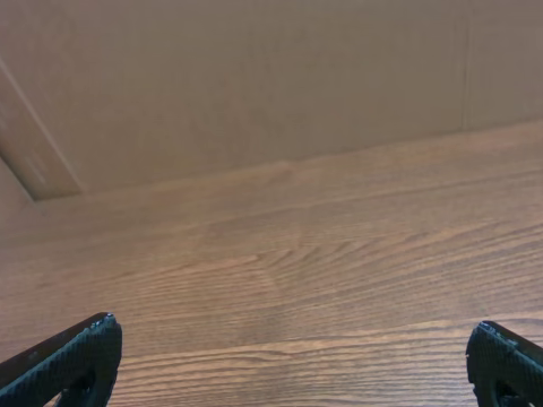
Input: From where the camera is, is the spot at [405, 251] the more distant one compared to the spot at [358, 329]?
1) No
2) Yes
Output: 2
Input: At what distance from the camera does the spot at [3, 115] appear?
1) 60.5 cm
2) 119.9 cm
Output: 1
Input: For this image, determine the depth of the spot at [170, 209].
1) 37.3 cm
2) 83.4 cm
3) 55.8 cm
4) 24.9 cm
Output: 3
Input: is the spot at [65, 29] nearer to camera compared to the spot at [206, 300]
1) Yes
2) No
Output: 2
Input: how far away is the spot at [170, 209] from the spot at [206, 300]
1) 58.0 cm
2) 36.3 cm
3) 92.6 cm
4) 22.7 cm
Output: 4
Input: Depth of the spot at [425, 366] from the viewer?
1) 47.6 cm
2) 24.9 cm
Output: 2
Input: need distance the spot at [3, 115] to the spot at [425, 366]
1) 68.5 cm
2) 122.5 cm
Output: 1
